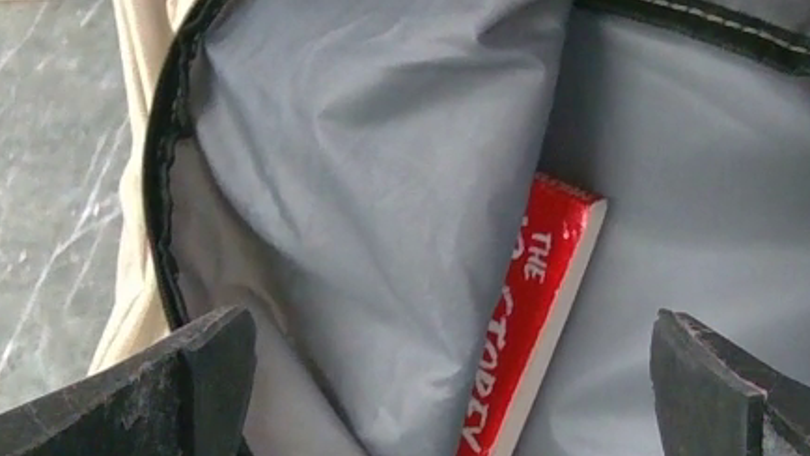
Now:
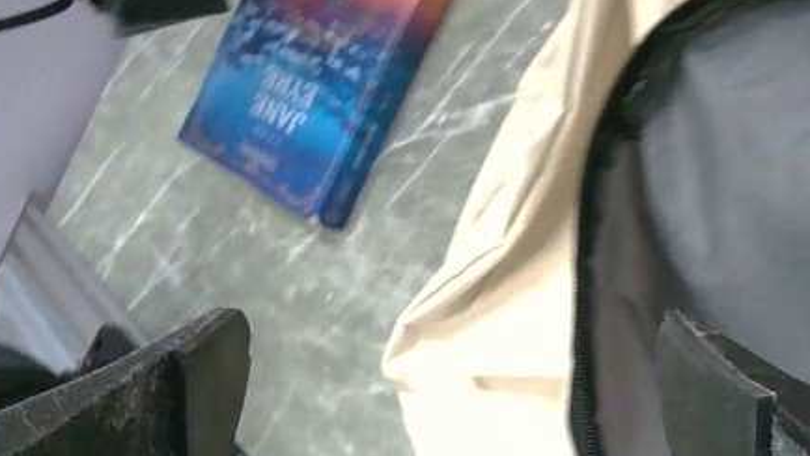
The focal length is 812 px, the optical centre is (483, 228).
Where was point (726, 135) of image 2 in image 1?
[252, 101]
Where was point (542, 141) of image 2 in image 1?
[137, 173]
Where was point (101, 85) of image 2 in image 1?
out of view
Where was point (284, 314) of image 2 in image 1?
out of view
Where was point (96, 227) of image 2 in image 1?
out of view
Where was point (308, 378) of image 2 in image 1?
out of view
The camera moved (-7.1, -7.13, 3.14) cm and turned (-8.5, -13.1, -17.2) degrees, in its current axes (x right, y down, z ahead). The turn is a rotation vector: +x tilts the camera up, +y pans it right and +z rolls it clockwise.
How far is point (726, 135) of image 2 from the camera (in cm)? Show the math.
In image 1: (252, 101)
Lens distortion: small
With the camera's turn undone = (252, 101) rotated by (8.5, 13.1, 17.2) degrees = (502, -55)
Parallax in x = 502 - 726 = -224 px
Pixels from centre = 502 - 483 = 19 px
Depth = (focal length * move right - pixels from centre * move ahead) / parallax = (812 * (-7.1) - 19 * 3.14) / (-224) = (-5765.2 - 59.66) / (-224) = -5824.86 / (-224) = 26.0 cm
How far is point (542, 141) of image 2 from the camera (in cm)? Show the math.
In image 1: (137, 173)
Lens distortion: small
With the camera's turn undone = (137, 173) rotated by (8.5, 13.1, 17.2) degrees = (379, -12)
Parallax in x = 379 - 542 = -163 px
Pixels from centre = 379 - 483 = -104 px
Depth = (focal length * move right - pixels from centre * move ahead) / parallax = (812 * (-7.1) - (-104) * 3.14) / (-163) = (-5765.2 - (-326.56)) / (-163) = -5438.64 / (-163) = 33.4 cm
